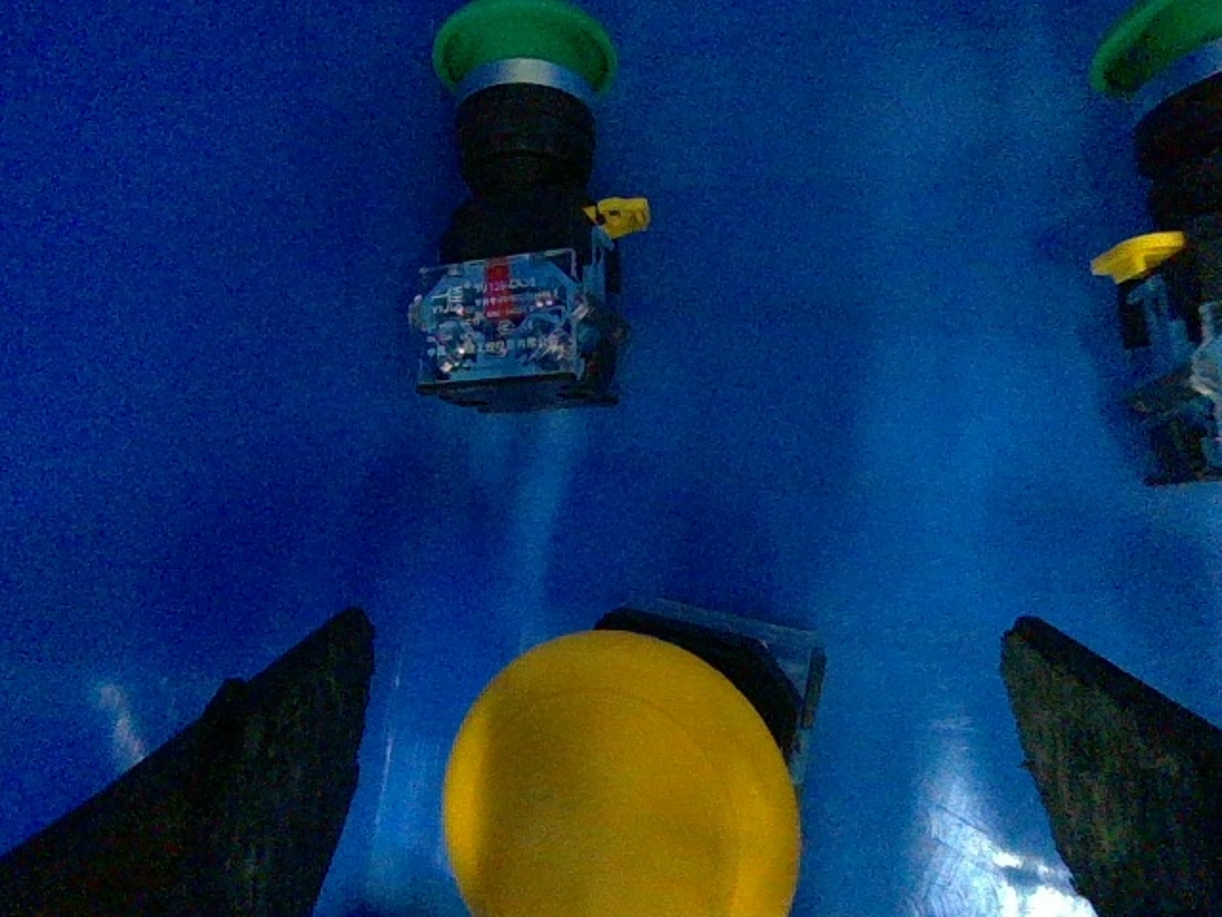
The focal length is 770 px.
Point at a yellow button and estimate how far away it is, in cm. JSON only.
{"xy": [621, 784], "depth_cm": 7.6}
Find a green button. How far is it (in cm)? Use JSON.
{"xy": [512, 191], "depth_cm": 15.1}
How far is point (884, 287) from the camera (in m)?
0.156
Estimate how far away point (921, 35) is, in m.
0.165
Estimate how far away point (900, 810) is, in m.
0.137
